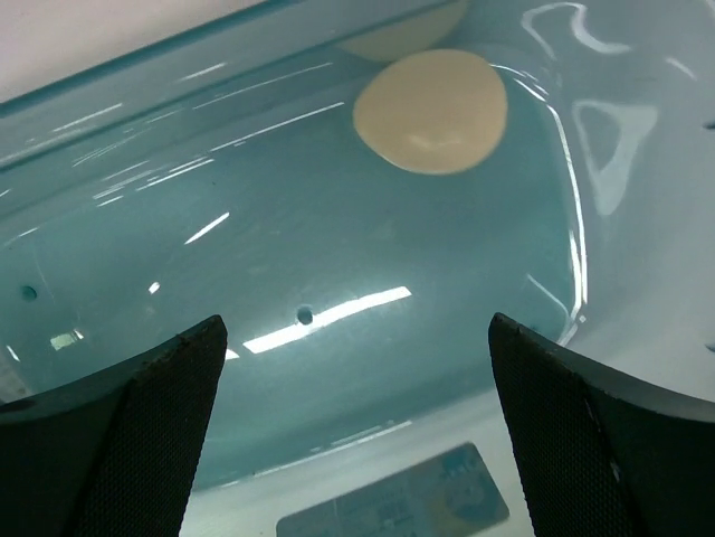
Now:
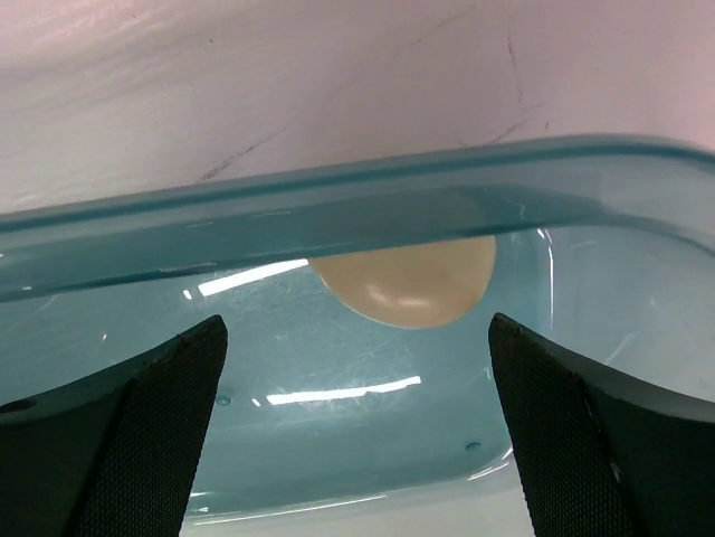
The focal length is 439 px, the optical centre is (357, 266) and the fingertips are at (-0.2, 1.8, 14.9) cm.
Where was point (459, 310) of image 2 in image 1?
[491, 141]
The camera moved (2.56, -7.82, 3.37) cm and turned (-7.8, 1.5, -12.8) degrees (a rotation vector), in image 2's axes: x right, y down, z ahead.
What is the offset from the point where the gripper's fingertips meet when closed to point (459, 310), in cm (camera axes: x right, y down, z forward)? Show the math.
In image 1: (491, 141)
Lens distortion: small
Without the rotation = (491, 141) rotated by (7.8, -1.5, 12.8) degrees = (516, 109)
Disparity in y = 109 - 310 = -201 px
Pixels from centre = 109 - 266 = -157 px
Depth = (focal length * move down - pixels from centre * move ahead) / disparity = (439 * (-7.82) - (-157) * 3.37) / (-201) = (-3432.98 - (-529.09)) / (-201) = -2903.89 / (-201) = 14.4 cm
Right of the camera = (x - centre x) * depth / focal length = (459 - 357) * 14.4 / 439 = 3.3 cm
Down from the camera = (y - centre y) * depth / focal length = (310 - 266) * 14.4 / 439 = 1.4 cm
From the fingertips = (right, down, depth) - fingertips = (3.3, 1.4, 14.4) - (-0.2, 1.8, 14.9) = (3.5, -0.4, -0.5) cm
If I closed now, would that point be between the fingertips? maybe
